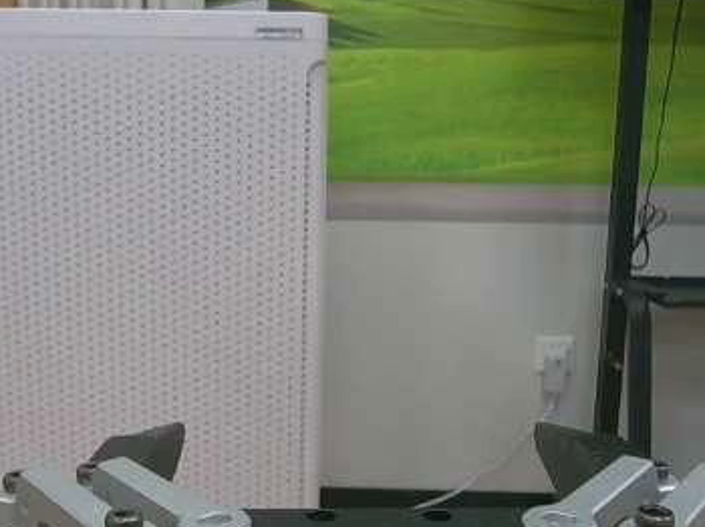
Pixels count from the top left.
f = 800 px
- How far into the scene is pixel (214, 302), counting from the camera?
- About 125.1 cm.
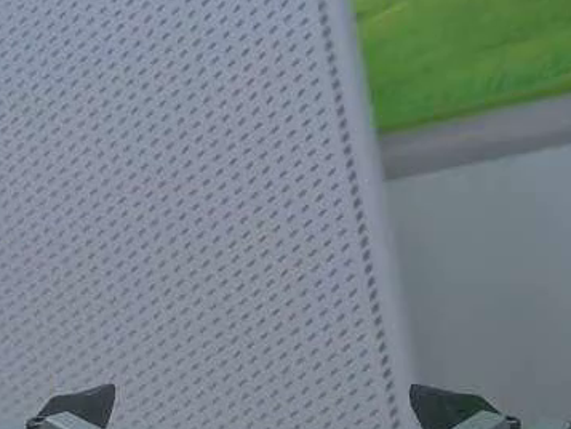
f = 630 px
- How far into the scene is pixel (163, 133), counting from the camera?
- About 70.1 cm.
